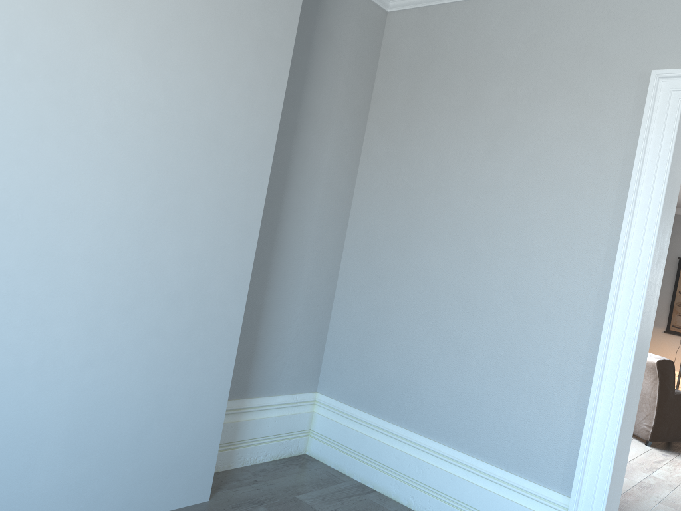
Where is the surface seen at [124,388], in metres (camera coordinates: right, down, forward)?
(-0.82, 0.52, 2.25)

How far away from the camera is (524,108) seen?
287cm

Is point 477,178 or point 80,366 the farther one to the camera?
point 477,178

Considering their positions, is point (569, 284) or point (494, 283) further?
point (494, 283)

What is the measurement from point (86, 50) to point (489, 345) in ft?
6.95

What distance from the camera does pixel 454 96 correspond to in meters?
3.14

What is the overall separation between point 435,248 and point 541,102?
88cm

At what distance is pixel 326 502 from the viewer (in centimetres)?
285

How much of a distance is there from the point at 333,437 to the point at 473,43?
2.28m

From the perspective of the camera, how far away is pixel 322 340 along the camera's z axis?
11.4 ft

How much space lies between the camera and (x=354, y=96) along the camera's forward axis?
3390 millimetres

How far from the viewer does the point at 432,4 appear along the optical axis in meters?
3.29

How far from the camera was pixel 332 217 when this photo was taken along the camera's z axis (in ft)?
11.2

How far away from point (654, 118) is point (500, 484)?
1.74 meters

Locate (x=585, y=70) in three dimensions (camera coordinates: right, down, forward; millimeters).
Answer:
(1121, -827, 2699)

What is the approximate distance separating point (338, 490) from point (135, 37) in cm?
231

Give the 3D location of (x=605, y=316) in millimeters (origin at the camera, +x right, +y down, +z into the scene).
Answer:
(1114, 272, 2480)

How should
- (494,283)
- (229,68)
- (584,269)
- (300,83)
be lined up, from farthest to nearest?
1. (300,83)
2. (494,283)
3. (584,269)
4. (229,68)

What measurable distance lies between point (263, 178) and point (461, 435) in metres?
1.56

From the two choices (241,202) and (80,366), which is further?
(241,202)

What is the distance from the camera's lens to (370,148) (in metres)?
3.47

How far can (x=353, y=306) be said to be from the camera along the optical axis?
3415mm

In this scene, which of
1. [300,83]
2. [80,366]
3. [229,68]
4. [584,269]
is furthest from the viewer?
[300,83]
